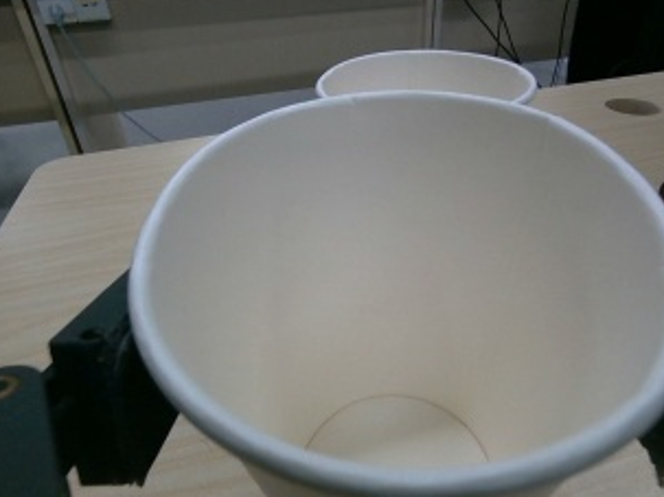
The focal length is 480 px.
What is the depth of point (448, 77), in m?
0.221
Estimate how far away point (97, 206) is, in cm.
33.4
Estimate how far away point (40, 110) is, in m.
1.435
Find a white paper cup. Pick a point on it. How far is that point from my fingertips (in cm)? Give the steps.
Where the fingertips would meet: at (386, 266), depth ≈ 11.4 cm
White paper cup: at (432, 71), depth ≈ 22.4 cm
Forward = object depth - fingertip depth = 22.4 - 11.4 = 11.0 cm
Right of the fingertips ≈ 3.1 cm
Down from the fingertips ≈ -8.5 cm
Straight-line distance = √(forward² + right² + down²) = √(11.0² + 3.1² + (-8.5)²) = 14.2 cm
